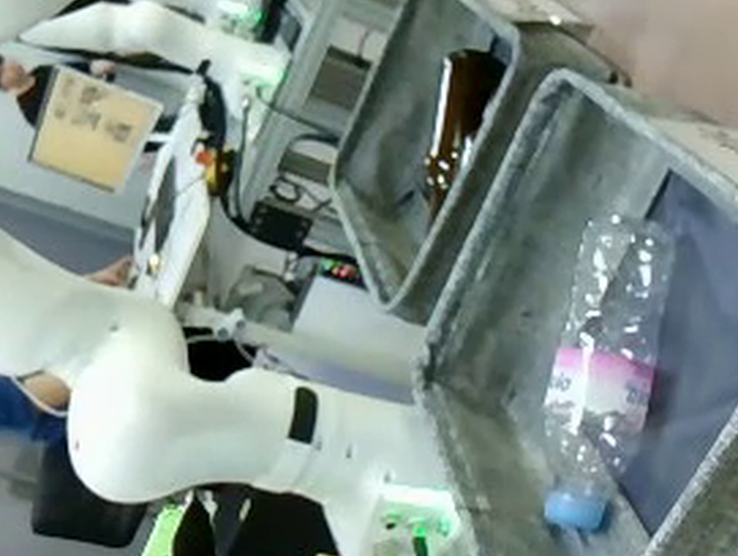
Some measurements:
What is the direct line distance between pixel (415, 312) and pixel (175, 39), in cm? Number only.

163.8

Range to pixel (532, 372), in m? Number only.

0.624

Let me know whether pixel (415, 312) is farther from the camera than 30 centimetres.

Yep.

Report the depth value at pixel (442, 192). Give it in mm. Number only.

758

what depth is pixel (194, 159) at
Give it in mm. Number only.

2410

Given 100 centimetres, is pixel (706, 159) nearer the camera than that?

Yep.

